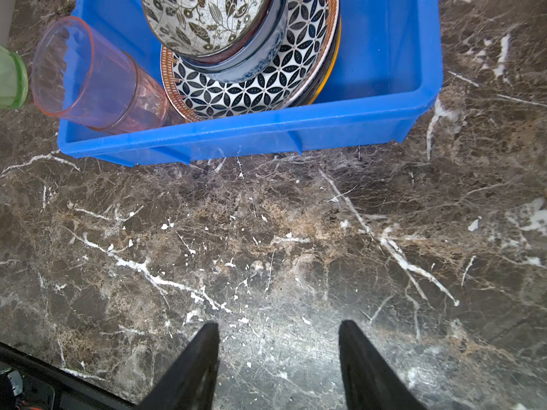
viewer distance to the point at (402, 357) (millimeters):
211
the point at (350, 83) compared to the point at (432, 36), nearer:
point at (432, 36)
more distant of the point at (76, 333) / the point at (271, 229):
point at (76, 333)
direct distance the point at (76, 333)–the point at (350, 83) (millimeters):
500
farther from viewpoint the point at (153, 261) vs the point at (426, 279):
point at (153, 261)
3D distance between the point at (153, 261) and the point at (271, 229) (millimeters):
176
